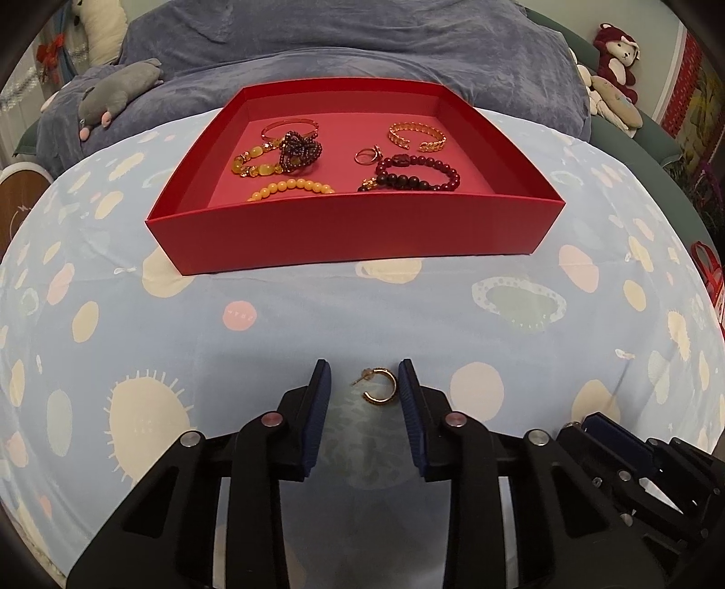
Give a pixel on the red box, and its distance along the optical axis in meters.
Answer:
(354, 231), 0.139 meters

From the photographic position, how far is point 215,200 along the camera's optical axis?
0.188m

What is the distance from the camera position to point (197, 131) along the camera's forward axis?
27.2 centimetres

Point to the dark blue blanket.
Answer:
(345, 50)

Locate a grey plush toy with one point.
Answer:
(123, 86)

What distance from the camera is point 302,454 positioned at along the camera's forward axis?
2.65 inches

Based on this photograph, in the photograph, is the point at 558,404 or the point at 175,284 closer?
the point at 558,404

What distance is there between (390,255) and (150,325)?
15.2 cm

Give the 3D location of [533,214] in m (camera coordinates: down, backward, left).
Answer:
(-0.048, -0.138, -0.101)

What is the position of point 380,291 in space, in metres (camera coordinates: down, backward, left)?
(-0.002, -0.152, -0.010)

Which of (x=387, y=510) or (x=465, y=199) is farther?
(x=465, y=199)

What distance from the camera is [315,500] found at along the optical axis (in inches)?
3.71

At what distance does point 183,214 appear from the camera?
11.0cm

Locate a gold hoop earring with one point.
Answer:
(379,386)

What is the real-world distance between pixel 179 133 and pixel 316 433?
407mm

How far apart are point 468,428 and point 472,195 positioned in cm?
10.5

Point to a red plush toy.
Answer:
[616, 59]

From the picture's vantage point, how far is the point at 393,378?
0.414 feet

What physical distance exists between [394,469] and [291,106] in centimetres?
35.4

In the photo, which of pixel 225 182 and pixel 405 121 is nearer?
pixel 225 182

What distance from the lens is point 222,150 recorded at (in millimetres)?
203

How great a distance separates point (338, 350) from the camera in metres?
0.133
